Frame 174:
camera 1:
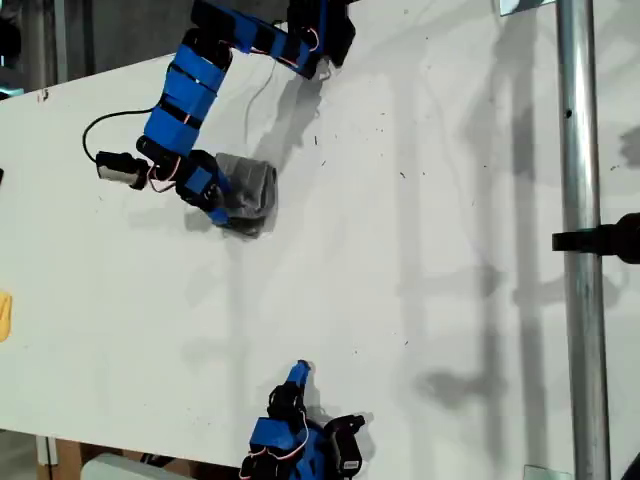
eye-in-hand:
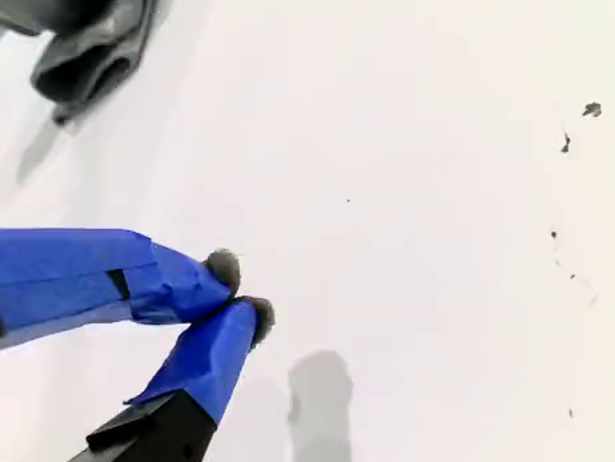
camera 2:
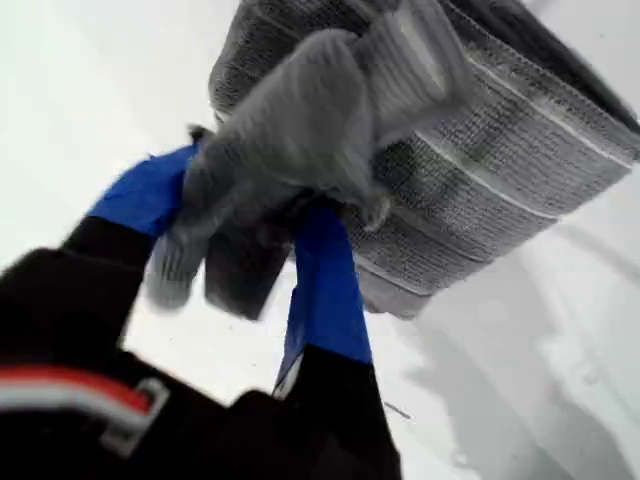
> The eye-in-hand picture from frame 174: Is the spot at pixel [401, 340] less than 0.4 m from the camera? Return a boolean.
True
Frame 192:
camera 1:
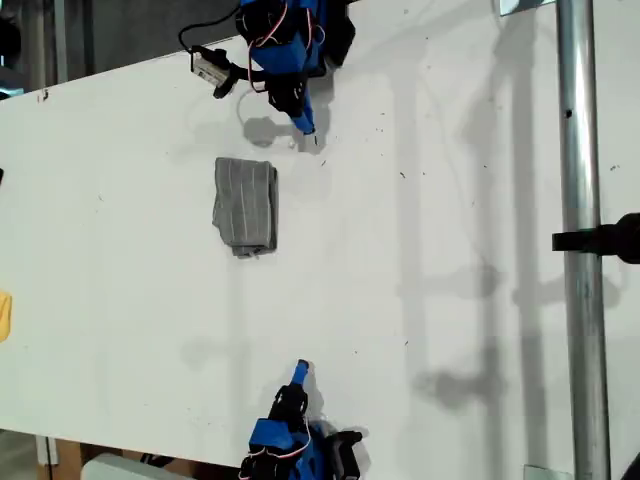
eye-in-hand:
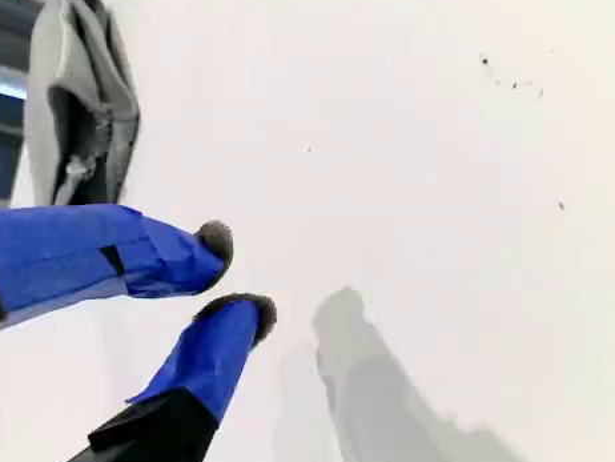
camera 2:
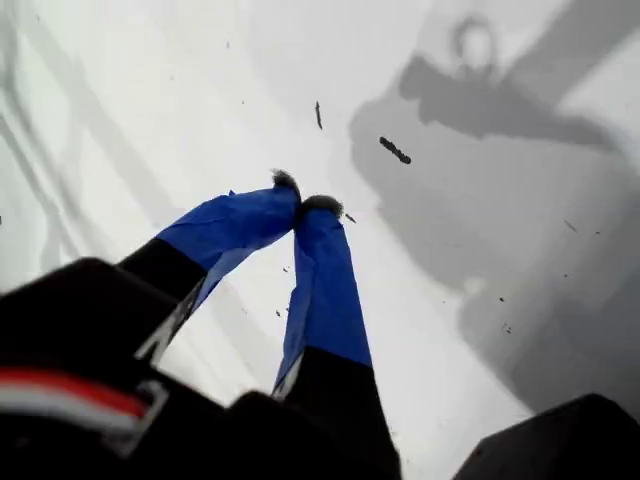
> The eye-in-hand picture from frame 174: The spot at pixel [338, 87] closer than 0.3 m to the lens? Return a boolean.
True
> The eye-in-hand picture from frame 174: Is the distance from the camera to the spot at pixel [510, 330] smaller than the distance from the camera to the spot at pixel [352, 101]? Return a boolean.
True
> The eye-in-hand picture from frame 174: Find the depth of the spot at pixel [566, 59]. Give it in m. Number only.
0.145
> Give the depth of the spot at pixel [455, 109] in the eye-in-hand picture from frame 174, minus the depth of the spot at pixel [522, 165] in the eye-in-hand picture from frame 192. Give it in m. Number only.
0.047
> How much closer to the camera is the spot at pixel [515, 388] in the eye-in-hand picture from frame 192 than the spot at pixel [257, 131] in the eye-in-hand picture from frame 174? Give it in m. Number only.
0.119
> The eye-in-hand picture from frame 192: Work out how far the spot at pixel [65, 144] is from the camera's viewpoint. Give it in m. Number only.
0.339
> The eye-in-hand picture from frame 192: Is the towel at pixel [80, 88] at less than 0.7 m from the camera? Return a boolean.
True
